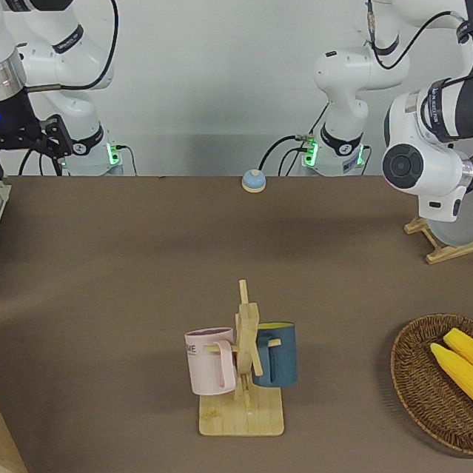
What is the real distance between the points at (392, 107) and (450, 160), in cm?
13.2
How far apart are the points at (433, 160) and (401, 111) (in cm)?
10.5
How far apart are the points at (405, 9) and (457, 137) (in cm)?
25.2
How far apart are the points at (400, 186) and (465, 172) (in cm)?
14.4
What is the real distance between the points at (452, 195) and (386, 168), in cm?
15.4
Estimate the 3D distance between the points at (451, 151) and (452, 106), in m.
0.111
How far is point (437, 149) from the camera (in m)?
0.740
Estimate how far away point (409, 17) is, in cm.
78.9
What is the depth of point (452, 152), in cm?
78.3
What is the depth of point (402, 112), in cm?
75.5
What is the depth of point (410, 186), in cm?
73.6
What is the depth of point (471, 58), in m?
0.695
